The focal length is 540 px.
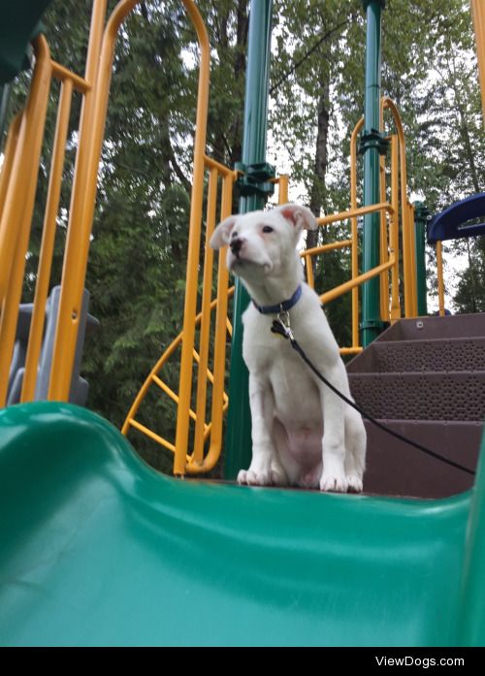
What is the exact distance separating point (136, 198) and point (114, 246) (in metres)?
1.38

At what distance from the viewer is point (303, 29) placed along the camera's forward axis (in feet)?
39.1

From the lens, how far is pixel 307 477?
212 cm

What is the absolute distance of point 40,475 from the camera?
1121mm

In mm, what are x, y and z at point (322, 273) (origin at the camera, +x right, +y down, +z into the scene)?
(1601, -1281, 10758)

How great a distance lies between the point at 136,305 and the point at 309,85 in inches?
325

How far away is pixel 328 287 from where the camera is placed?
10.7m

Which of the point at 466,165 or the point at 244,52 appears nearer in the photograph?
the point at 244,52

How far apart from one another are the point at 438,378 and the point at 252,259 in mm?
1392

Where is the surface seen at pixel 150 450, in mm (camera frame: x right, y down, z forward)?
(-1222, 1500, 7168)

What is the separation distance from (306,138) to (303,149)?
11.3 inches

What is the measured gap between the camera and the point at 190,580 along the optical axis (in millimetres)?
900

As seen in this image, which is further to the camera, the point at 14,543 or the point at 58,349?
the point at 58,349

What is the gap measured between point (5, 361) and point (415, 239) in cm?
522

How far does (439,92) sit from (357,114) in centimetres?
608

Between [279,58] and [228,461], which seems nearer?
[228,461]

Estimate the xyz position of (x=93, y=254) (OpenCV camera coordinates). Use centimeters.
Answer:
(-218, -122, 786)

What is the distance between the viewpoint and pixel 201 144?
2.26 meters

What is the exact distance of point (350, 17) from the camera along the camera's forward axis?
1193 centimetres

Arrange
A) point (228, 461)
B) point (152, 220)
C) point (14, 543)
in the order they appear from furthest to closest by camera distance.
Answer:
point (152, 220) > point (228, 461) > point (14, 543)

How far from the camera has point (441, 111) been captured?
17750 mm

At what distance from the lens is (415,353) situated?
3352 millimetres

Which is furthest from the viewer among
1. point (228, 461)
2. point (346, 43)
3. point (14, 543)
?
point (346, 43)
